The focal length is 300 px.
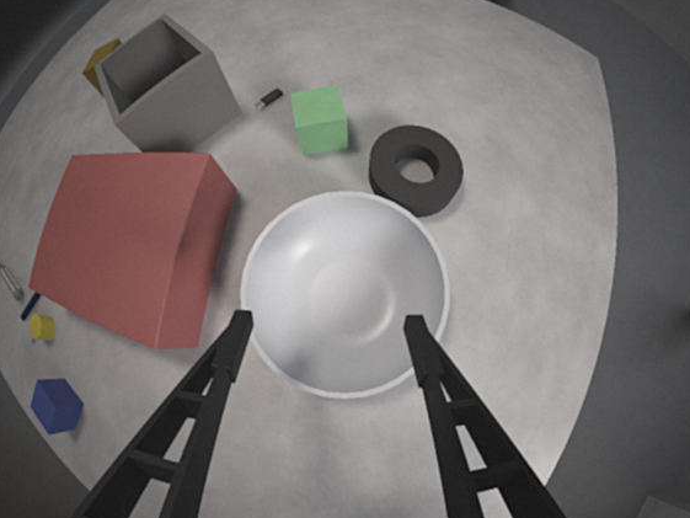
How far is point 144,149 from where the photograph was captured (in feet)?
0.627

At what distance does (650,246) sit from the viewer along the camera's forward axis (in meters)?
0.941

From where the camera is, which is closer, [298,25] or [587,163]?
[587,163]

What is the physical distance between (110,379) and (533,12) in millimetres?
2688

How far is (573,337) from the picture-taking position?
0.186m

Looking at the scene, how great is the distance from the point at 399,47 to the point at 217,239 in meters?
0.259

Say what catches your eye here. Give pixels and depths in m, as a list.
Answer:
- bin (174, 100): 0.177 m
- bowl (343, 293): 0.196 m
- cylinder (42, 326): 0.177 m
- plug (269, 99): 0.236 m
- box (135, 243): 0.156 m
- cube (320, 119): 0.192 m

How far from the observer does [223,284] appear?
0.203m

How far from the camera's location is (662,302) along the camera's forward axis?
87.5 centimetres

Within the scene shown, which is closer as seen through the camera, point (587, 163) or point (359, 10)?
point (587, 163)

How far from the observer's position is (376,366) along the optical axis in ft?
0.567

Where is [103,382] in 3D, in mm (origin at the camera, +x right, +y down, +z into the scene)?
(-203, 107, 185)

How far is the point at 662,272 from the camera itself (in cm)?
90.8

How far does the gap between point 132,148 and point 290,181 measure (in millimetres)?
182

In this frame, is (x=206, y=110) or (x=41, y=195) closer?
(x=206, y=110)

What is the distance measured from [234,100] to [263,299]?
17.0 centimetres

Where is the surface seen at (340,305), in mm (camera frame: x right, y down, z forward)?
(-3, 30, 194)

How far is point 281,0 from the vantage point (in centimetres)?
29.1
